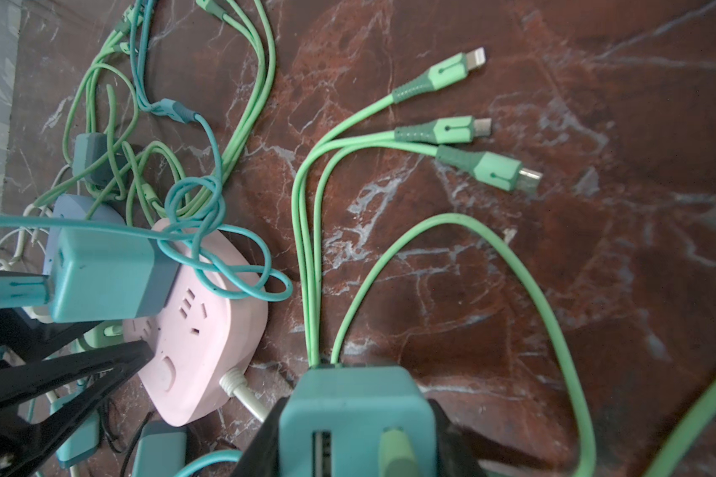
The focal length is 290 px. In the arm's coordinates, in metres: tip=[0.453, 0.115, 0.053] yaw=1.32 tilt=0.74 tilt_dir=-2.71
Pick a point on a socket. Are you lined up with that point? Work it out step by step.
Socket: pixel (205, 332)
Going straight down, the gripper lands at: (350, 410)
Error right in the image ≈ -0.095 m
Error up in the image ≈ 0.014 m
Image right, in the arm's axes = (cos(yaw), sin(yaw)) = (cos(1.32), sin(1.32)) = (0.248, 0.969)
Image up, in the arm's axes = (-sin(yaw), cos(yaw)) = (-0.969, 0.248)
Move = error right · image right + error up · image up = -0.095 · (0.248, 0.969) + 0.014 · (-0.969, 0.248) = (-0.037, -0.089) m
Target = tip + move = (0.453, 0.115) + (-0.037, -0.089) = (0.416, 0.026) m
Length of the move = √((-0.037)² + (-0.089)²) = 0.096 m
Lined up (within 0.02 m)? 0.096 ≥ 0.02, so no
